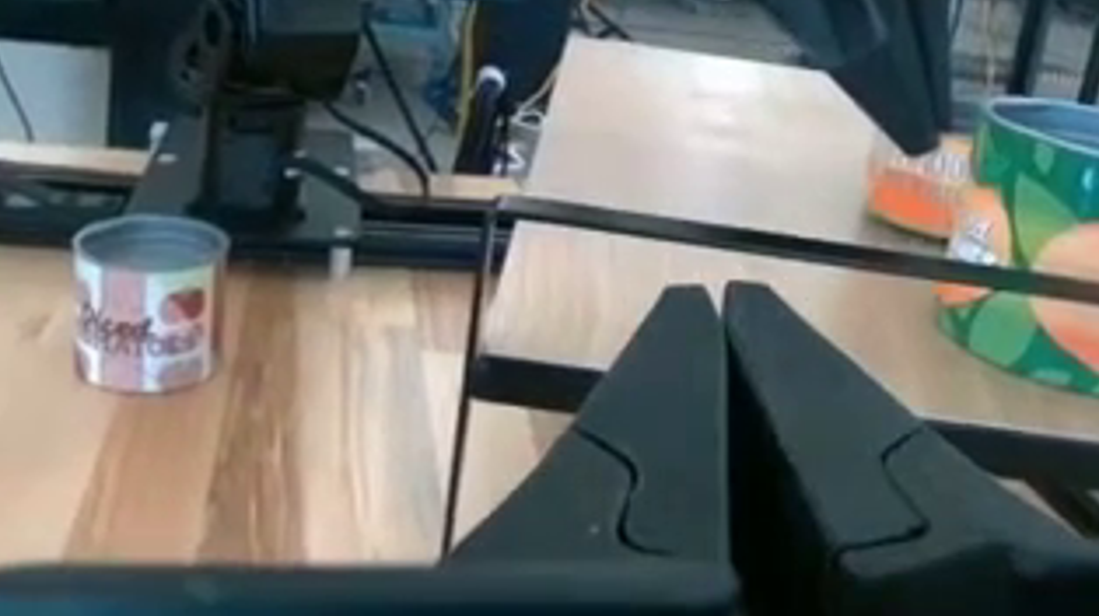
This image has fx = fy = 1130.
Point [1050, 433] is 15.3 cm above the table.
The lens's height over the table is 27.1 cm.
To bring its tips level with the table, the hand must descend 22.3 cm.
